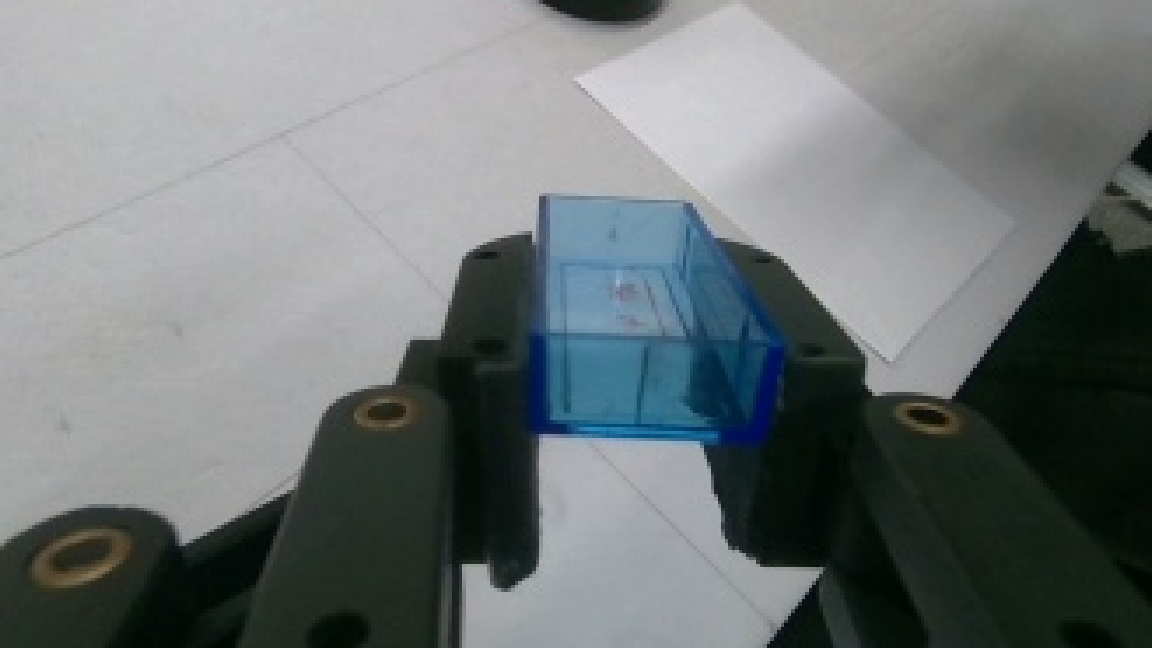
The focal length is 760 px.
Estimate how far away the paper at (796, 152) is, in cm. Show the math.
True size ≈ 14.7 cm
Edges: (666, 35), (951, 293)
Apparent size = √((951 − 666)² + (293 − 35)²) = 384 px
Distance = focal length × true size / apparent size = 760 × 14.7 / 384 = 29.1 cm
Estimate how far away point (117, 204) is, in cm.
20.5
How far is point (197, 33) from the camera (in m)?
0.243
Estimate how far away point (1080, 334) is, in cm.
28.4
